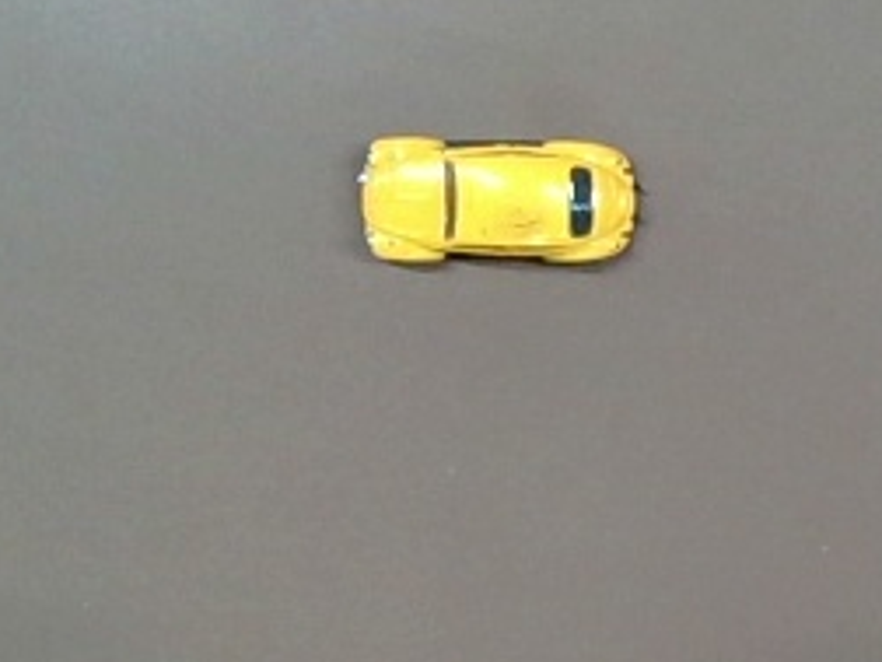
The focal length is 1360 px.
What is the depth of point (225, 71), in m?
0.542
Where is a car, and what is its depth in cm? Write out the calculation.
Location: (558, 201)
Opposite edges: (362, 201), (638, 201)
Span in the image = 638 - 362 = 276 px
True span ≈ 10.7 cm
Distance from the camera = focal length * true span / span in the image = 1360 * 10.7 / 276 = 52.7 cm
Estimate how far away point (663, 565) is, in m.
0.570
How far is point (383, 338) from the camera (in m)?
0.559
